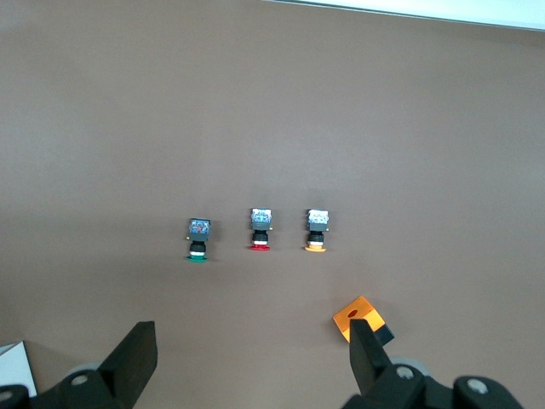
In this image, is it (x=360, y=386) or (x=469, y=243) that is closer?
(x=360, y=386)

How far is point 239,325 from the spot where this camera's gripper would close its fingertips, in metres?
0.510

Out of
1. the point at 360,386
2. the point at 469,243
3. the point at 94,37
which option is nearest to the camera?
the point at 360,386

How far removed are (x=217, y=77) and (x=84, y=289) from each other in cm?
47.0

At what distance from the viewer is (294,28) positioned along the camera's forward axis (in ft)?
2.001

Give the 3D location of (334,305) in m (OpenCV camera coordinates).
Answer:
(0.117, 0.196, 0.647)

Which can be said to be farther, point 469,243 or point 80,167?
point 469,243

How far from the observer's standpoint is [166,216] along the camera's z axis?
2.035 feet

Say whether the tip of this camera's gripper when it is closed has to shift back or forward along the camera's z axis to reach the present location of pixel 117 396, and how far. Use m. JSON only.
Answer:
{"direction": "back", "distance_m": 0.050}

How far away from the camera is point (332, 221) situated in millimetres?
637

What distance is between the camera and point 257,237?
0.611 m

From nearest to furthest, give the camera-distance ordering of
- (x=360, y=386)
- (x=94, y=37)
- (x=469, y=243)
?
1. (x=360, y=386)
2. (x=94, y=37)
3. (x=469, y=243)

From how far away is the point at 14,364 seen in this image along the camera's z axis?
1.920ft

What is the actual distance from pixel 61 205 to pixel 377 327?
616 mm

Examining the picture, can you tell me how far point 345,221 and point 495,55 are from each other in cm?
43.3

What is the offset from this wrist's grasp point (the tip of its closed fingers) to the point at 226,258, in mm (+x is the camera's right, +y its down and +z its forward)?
(-80, 41, 467)

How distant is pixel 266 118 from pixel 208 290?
0.346 m

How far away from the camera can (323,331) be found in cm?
64.9

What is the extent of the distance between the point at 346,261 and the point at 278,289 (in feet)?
0.465

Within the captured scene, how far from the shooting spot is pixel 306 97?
2.033 feet

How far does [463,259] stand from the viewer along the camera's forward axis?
25.73 inches

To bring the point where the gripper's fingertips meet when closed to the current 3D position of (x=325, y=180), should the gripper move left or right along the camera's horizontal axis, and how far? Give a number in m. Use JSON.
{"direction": "right", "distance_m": 0.108}

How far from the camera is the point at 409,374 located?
103 mm

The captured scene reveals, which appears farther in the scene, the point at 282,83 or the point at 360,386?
the point at 282,83

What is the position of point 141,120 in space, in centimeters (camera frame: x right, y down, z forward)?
(-24.6, -15.8, 60.7)

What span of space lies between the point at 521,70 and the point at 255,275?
65.4 centimetres

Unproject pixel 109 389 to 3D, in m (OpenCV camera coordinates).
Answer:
(-0.056, 0.062, 0.110)
